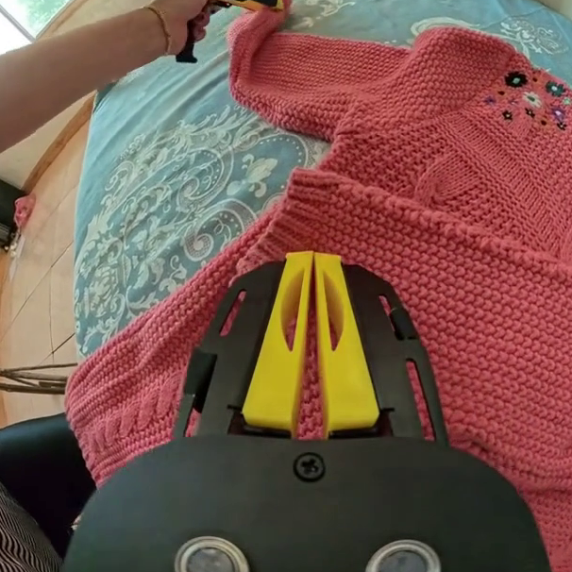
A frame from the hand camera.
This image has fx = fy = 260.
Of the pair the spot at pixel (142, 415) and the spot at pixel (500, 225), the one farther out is the spot at pixel (142, 415).
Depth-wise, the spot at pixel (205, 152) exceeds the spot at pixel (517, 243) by 150 millimetres.
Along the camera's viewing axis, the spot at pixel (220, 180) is 256 millimetres out.
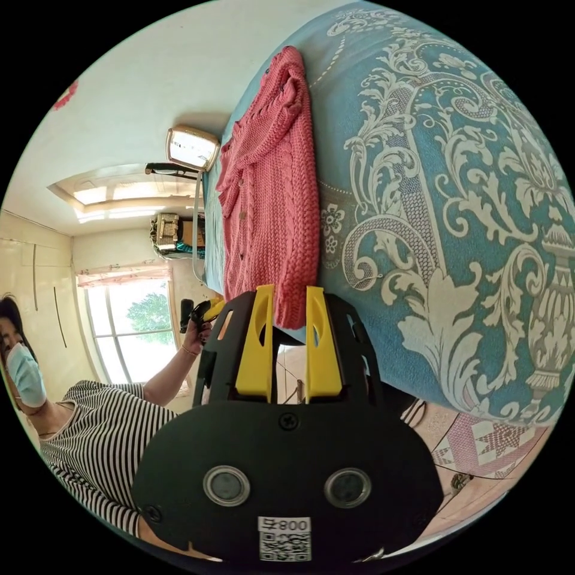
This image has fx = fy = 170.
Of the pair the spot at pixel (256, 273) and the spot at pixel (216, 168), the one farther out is the spot at pixel (216, 168).
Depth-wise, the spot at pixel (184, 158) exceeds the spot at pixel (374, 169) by 652 millimetres.
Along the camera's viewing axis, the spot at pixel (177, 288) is 2639 millimetres out.
